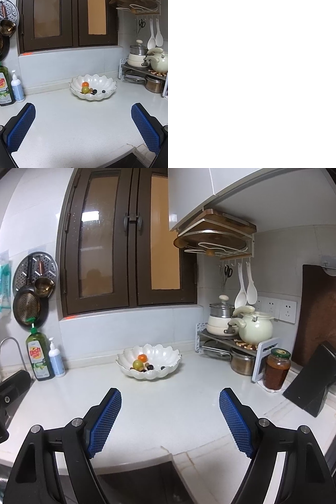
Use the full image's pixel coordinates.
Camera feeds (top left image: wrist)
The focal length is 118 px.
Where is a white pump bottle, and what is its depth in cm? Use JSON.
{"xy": [17, 88], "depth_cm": 57.2}
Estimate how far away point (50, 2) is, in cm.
67.6
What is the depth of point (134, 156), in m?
0.31
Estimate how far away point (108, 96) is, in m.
0.62
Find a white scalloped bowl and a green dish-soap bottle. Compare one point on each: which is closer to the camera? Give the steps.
White scalloped bowl: pixel (109, 85), depth ≈ 73.7 cm
Green dish-soap bottle: pixel (2, 85), depth ≈ 51.8 cm
Comparison: 51.8 < 73.7
Answer: green dish-soap bottle
